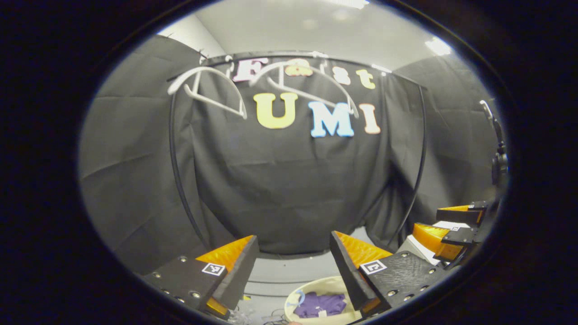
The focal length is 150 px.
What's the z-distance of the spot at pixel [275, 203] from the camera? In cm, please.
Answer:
98.9 cm
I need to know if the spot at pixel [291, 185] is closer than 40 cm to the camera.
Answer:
no
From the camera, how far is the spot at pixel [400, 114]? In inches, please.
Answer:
37.1 in
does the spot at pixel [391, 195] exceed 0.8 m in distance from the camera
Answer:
yes
